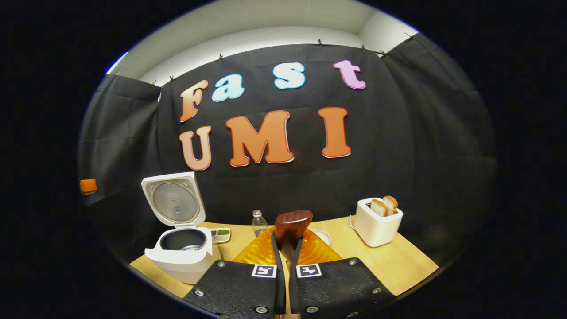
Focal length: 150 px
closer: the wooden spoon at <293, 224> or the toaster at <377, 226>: the wooden spoon
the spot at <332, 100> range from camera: 67.4cm
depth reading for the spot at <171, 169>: 83.4cm
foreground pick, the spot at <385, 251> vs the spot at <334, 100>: the spot at <385, 251>
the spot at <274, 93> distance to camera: 69.9cm
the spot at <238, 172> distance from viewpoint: 76.3cm
